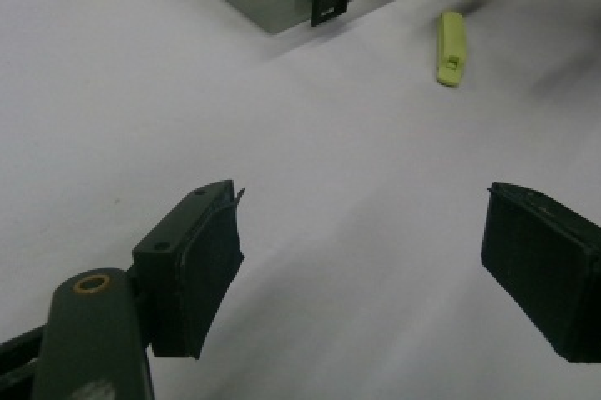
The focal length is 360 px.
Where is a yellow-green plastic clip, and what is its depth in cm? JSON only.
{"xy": [453, 34], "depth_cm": 21.7}
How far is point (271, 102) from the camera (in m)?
0.176
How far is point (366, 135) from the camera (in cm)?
17.5
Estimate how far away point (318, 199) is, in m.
0.151
